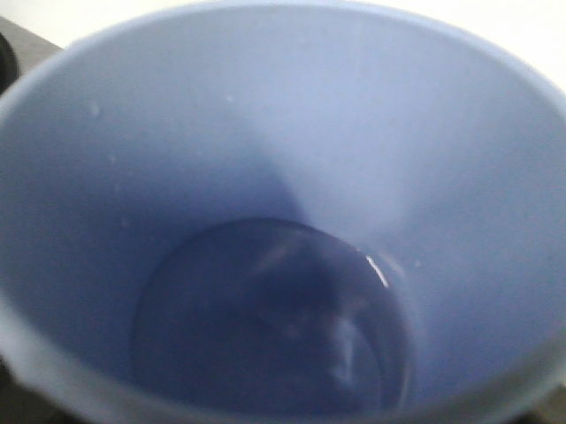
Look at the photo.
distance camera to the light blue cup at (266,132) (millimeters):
132
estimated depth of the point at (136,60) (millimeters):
111
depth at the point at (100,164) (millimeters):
114
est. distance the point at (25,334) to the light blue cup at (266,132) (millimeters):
81
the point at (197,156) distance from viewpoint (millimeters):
129
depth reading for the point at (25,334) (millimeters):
80
